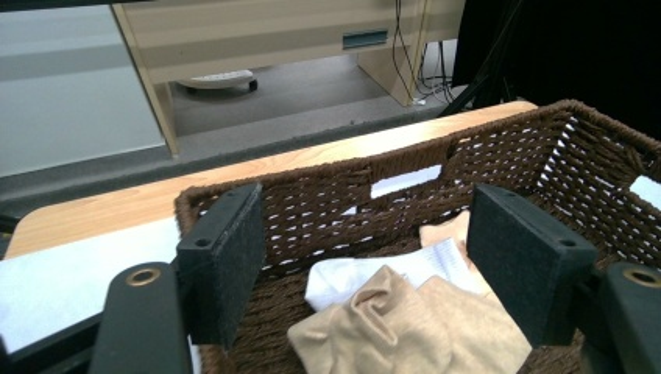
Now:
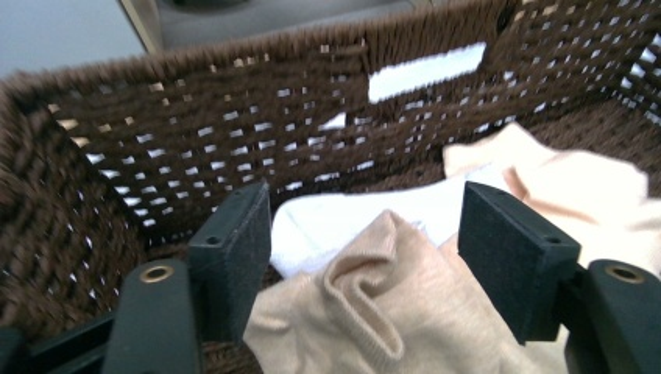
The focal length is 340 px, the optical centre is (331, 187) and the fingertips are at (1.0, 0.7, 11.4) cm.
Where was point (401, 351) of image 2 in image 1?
[396, 341]
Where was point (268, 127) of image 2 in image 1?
[310, 214]
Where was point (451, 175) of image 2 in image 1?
[425, 245]
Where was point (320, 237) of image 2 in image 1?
[339, 285]
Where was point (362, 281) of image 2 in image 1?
[373, 304]
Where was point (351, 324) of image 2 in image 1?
[367, 328]
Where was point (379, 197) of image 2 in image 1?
[377, 259]
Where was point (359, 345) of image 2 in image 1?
[372, 341]
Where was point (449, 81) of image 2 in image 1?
[420, 186]
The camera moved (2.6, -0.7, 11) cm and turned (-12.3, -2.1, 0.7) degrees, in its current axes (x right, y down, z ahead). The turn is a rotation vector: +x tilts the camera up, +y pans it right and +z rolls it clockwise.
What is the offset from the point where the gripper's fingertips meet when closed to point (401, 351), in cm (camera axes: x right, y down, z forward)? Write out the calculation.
Match in image 1: (396, 341)
Lens distortion: small
Corrected for the turn = (396, 341) rotated by (12.3, 2.1, -0.7) degrees = (405, 260)
Shift in y = 260 - 351 = -91 px
Pixels from centre = 260 - 187 = 73 px
Depth = (focal length · move down - pixels from centre · move ahead) / shift = (340 · (-0.7) - 73 · 11) / (-91) = (-238 - 803) / (-91) = -1041 / (-91) = 11.4 cm
Right of the camera = (x - centre x) · depth / focal length = (401 - 331) · 11.4 / 340 = 2.3 cm
Down from the camera = (y - centre y) · depth / focal length = (351 - 187) · 11.4 / 340 = 5.5 cm
Offset = (right, down, depth) - fingertips = (2.3, 5.5, 11.4) - (1.0, 0.7, 11.4) = (1.3, 4.8, 0.0) cm
Would closing now pinch that exact spot? no
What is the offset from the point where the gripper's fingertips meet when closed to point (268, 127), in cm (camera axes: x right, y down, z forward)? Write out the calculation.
Match in image 1: (310, 214)
Lens distortion: small
Corrected for the turn = (310, 214) rotated by (12.3, 2.1, -0.7) degrees = (322, 141)
Shift in x = 322 - 268 = 54 px
Pixels from centre = 322 - 331 = -9 px
Depth = (focal length · move right - pixels from centre · move ahead) / shift = (340 · 2.6 - (-9) · 11) / 54 = (884 - (-99)) / 54 = 983 / 54 = 18.2 cm
Right of the camera = (x - centre x) · depth / focal length = (268 - 331) · 18.2 / 340 = -3.4 cm
Down from the camera = (y - centre y) · depth / focal length = (127 - 187) · 18.2 / 340 = -3.2 cm
Offset = (right, down, depth) - fingertips = (-3.4, -3.2, 18.2) - (1.0, 0.7, 11.4) = (-4.4, -3.9, 6.8) cm
Would closing now pinch that exact spot? no
